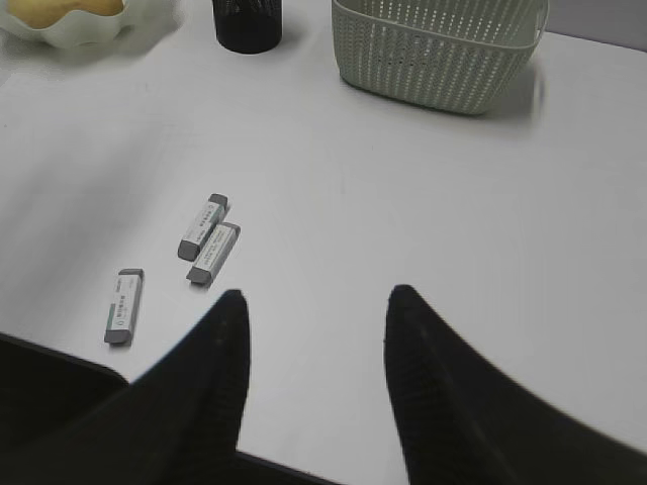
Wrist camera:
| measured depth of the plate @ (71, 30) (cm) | 50.1 |
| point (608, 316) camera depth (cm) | 36.3 |
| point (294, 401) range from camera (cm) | 31.6 |
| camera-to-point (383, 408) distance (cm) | 31.5 |
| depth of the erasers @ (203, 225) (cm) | 38.6 |
